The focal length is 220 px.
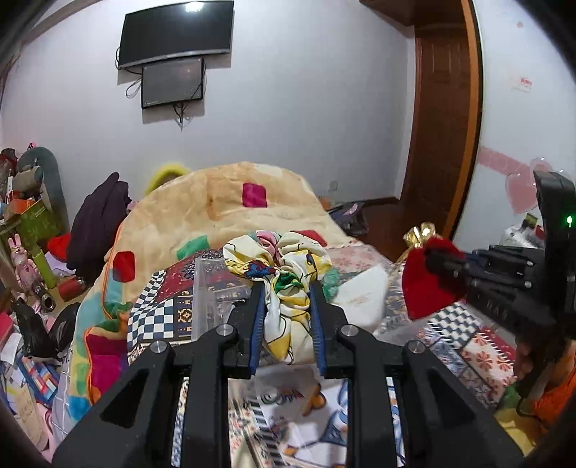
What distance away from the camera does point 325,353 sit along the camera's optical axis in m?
0.071

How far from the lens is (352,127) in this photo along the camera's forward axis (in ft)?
5.426

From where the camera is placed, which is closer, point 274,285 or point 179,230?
point 274,285

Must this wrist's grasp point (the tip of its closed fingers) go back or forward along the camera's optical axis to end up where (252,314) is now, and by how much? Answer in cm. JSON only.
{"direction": "back", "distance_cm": 3.9}

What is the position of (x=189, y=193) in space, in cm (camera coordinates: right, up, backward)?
(-31.2, 12.4, -64.6)

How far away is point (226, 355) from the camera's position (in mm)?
69

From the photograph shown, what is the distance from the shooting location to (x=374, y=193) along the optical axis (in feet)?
6.955

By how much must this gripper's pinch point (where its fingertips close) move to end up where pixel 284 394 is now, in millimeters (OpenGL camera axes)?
(-4, -134, -57)

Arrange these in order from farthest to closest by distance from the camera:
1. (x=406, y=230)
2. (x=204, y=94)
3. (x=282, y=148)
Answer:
(x=406, y=230), (x=282, y=148), (x=204, y=94)

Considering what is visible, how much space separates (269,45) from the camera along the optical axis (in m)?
1.093

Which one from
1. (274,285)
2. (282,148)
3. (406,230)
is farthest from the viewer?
(406,230)

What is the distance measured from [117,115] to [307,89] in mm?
1323

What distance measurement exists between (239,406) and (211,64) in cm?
157.5

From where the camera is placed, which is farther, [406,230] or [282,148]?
[406,230]

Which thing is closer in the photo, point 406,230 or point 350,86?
point 350,86

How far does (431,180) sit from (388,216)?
1.884 feet

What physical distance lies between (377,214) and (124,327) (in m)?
2.122

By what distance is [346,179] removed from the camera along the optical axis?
6.212 ft

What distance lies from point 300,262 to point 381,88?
6.898 ft

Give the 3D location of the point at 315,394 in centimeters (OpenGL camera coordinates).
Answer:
(2.8, -17.1, -18.8)

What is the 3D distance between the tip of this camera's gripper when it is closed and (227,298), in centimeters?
20.0

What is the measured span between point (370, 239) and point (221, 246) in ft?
4.463

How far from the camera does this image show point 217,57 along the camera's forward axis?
3.367 ft

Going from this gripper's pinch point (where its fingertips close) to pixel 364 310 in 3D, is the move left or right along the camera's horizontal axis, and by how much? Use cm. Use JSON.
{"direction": "right", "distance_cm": 7.5}

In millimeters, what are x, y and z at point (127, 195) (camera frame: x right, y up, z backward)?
(-645, 149, -706)

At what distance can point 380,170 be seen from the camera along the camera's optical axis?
6.578ft

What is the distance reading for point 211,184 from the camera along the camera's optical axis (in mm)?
672
